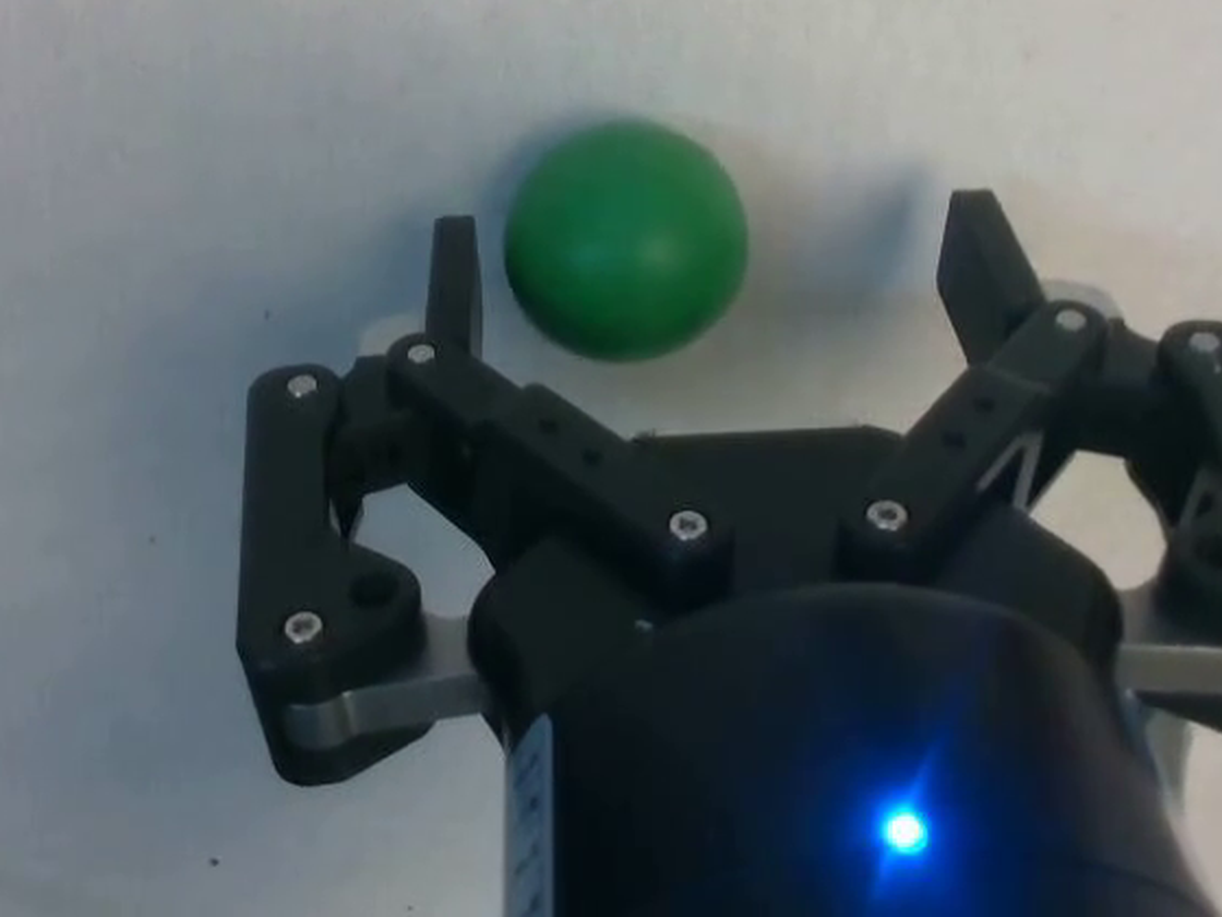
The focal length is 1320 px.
Any idea how wide the green ball at [625, 236] is? Answer in cm.
roughly 4.3 centimeters
camera to the green ball at [625, 236] distance pls
Answer in cm.
roughly 22.3 centimeters
